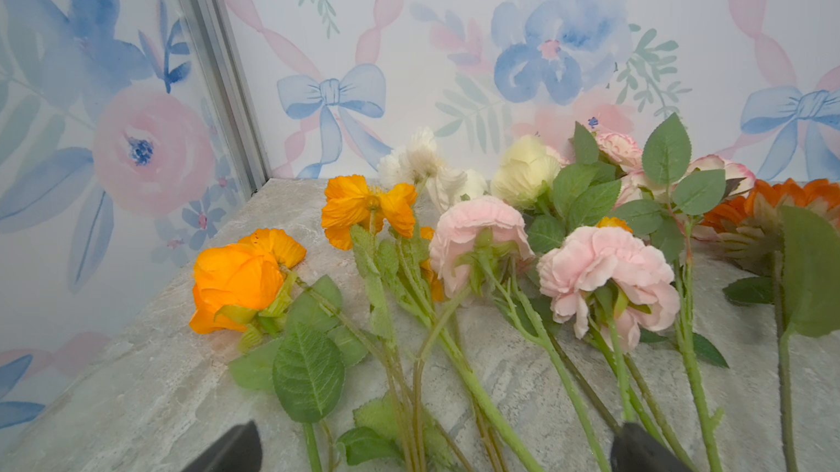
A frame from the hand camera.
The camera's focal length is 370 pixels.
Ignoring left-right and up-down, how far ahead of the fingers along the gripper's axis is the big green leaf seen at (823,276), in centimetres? 11.6
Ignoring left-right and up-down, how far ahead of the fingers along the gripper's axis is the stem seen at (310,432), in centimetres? 8.0
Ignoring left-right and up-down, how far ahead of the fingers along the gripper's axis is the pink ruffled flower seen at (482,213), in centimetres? 17.5
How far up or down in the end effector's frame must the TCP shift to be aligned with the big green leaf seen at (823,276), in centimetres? 2.9 down
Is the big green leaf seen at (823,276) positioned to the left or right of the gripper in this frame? right
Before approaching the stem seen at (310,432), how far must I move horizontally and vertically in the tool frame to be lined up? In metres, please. 0.070 to the left, 0.102 down
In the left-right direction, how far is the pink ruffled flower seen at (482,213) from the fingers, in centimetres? 3.6 to the right
